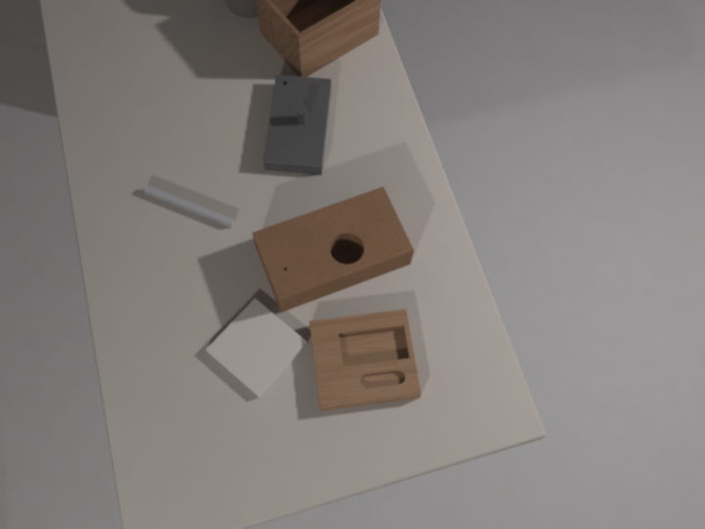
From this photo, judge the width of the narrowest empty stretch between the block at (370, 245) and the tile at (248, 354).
around 0.9 cm
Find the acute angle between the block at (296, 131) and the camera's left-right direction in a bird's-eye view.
around 85°
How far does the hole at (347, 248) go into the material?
around 4.5 cm
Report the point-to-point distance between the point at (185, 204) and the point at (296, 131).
around 18.6 cm
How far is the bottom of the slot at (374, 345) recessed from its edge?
around 1.0 cm
